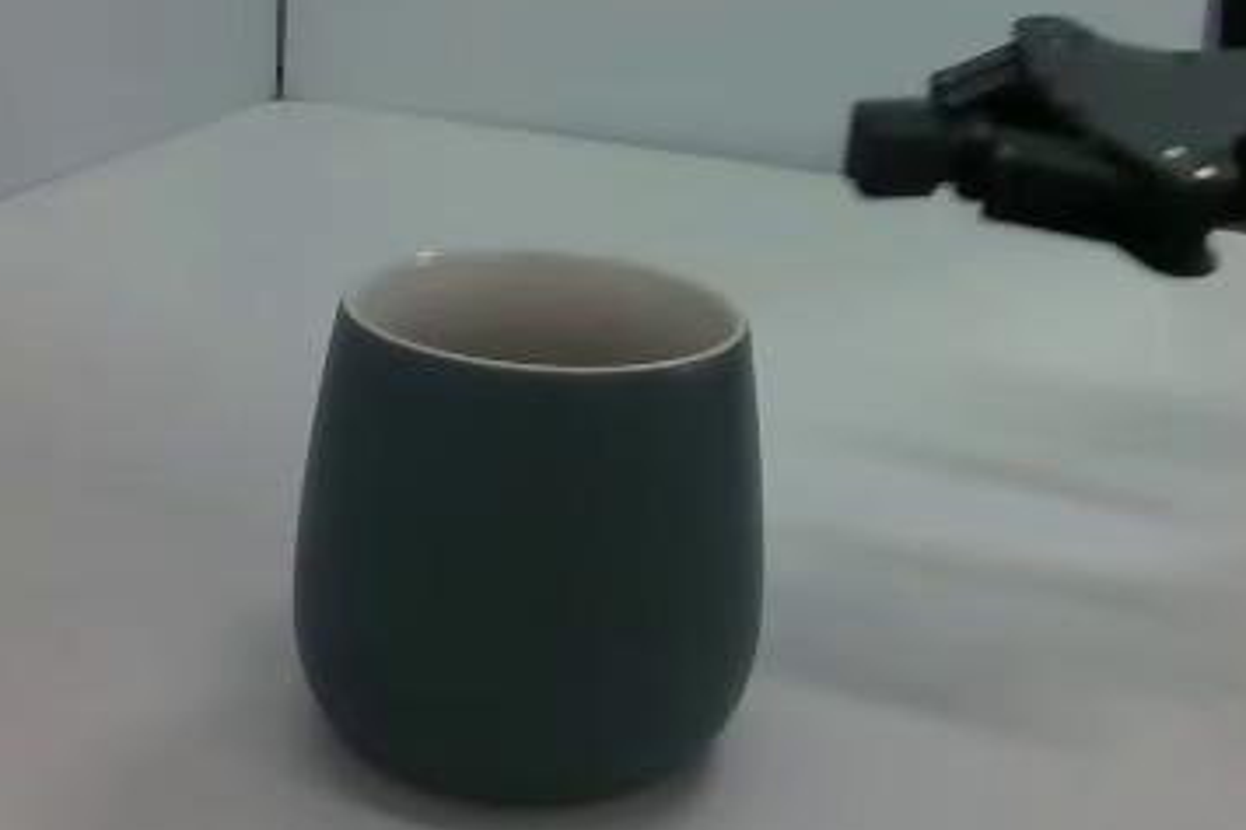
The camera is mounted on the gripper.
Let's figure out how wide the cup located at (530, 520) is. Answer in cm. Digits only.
9.1
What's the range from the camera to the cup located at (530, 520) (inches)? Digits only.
15.4
